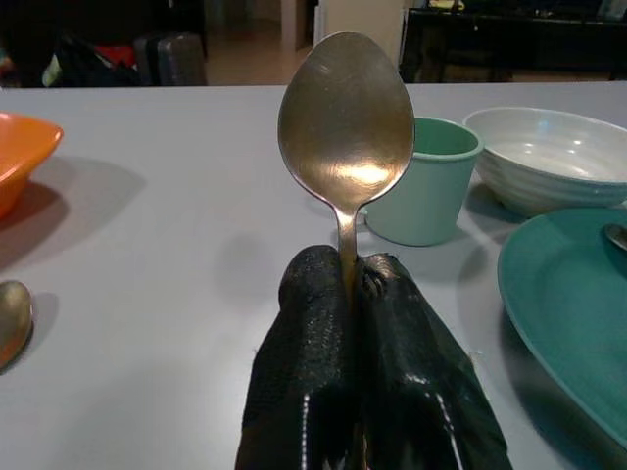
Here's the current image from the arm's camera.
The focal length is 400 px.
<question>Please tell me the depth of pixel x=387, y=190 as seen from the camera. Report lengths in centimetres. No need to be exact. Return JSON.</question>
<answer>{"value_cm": 12}</answer>
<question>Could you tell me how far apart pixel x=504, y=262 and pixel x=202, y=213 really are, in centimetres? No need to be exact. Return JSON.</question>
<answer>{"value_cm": 24}</answer>
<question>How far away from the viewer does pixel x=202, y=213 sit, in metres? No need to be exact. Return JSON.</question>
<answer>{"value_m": 0.34}</answer>
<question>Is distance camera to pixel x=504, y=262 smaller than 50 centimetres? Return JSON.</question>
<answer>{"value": true}</answer>
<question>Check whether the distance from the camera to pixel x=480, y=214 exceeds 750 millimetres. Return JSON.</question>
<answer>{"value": false}</answer>
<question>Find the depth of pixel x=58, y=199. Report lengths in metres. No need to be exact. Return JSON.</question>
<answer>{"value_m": 0.35}</answer>
